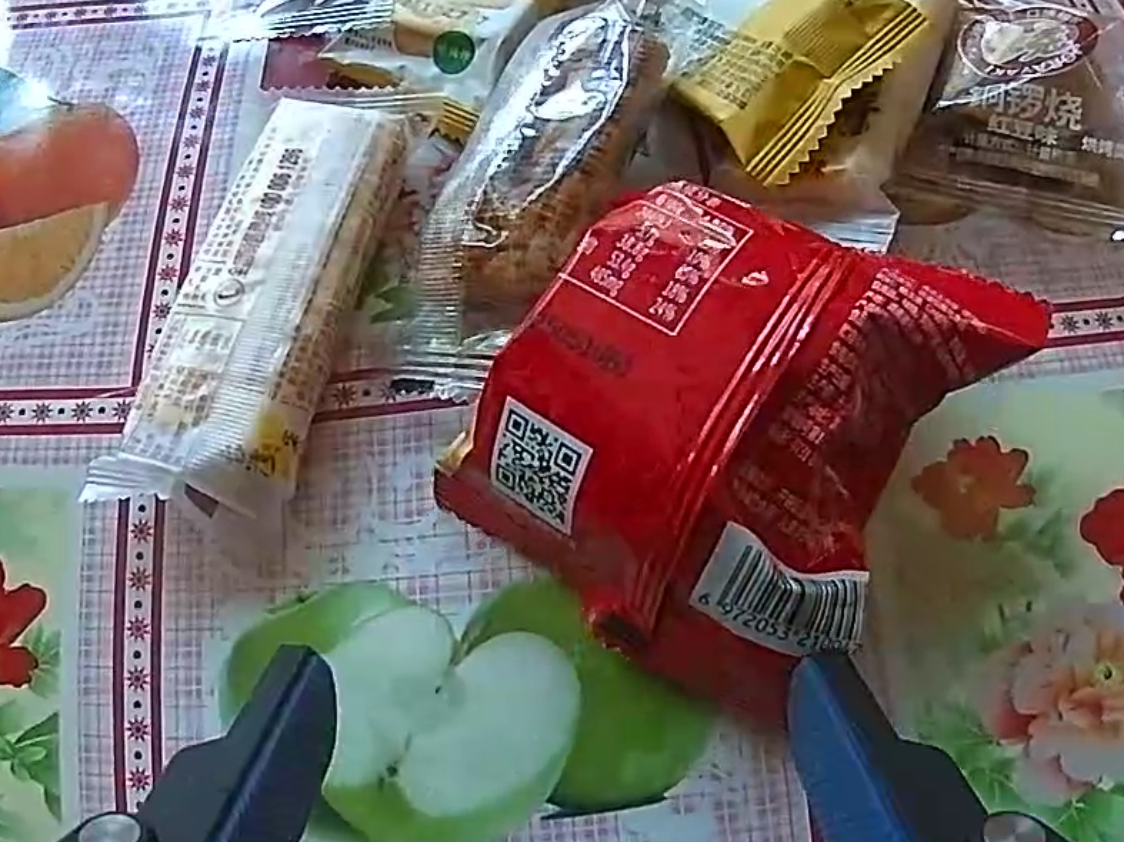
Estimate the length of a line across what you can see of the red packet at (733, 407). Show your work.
True span ≈ 7.0 cm
Edge pixels: (594, 628), (837, 243)
Span in pixels = √((837 - 594)² + (628 - 243)²) = 455 px
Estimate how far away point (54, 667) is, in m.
0.141
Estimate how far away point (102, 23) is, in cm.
19.8
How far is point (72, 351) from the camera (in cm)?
16.3
